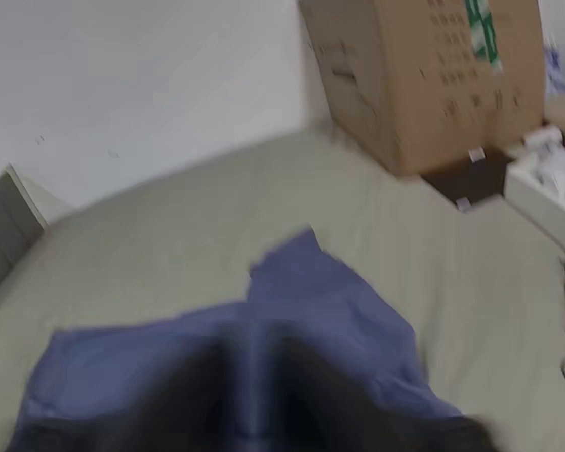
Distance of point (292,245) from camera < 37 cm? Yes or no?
No.

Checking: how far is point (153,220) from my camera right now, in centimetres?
The camera is 83.3 cm from point (153,220).

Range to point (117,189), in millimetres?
About 1164 mm.

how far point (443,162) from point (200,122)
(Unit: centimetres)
About 89.2 cm, straight-line.

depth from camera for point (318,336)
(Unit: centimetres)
Point (318,336) sits about 36.0 cm away.

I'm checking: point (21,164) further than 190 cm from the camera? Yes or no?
No.

